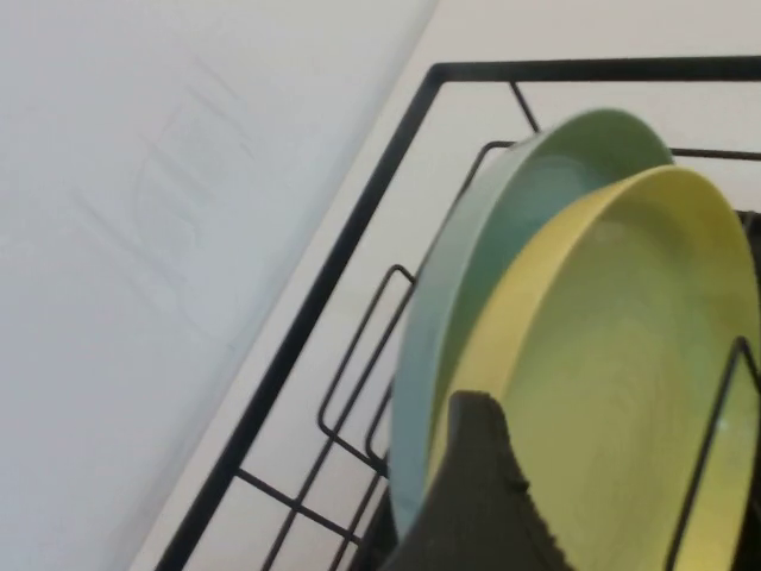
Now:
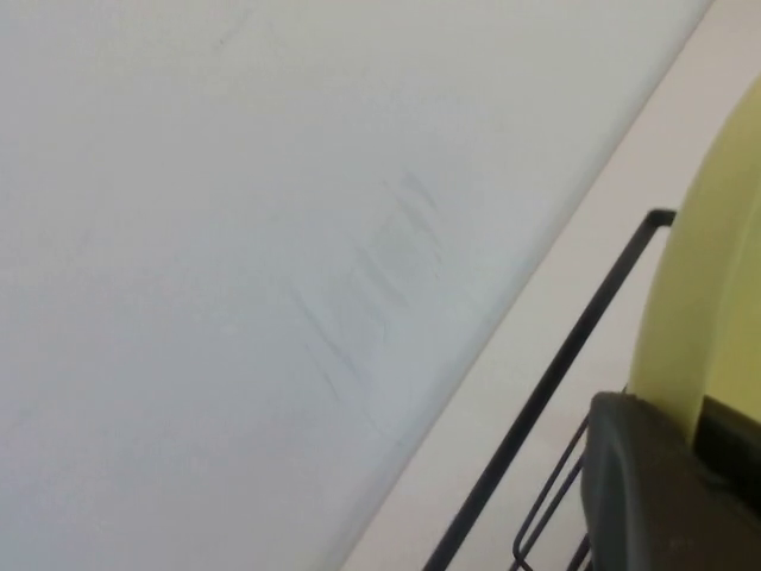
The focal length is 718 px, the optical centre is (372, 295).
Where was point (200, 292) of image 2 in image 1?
out of view
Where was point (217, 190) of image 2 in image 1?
out of view
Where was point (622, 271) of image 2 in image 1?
[405, 148]
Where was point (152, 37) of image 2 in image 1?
out of view
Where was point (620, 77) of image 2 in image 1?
out of view
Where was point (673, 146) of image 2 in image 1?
[473, 30]
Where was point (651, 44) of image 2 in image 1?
out of view
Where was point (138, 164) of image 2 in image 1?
out of view
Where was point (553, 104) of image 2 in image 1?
out of view
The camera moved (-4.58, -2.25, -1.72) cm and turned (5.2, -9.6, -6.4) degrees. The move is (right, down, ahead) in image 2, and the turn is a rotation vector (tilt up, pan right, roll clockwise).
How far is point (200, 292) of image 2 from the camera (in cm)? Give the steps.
In image 1: out of view, so can't triangulate
Estimated depth ≈ 40.8 cm
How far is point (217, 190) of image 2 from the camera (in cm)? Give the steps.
In image 1: out of view, so can't triangulate
Estimated depth ≈ 40.0 cm
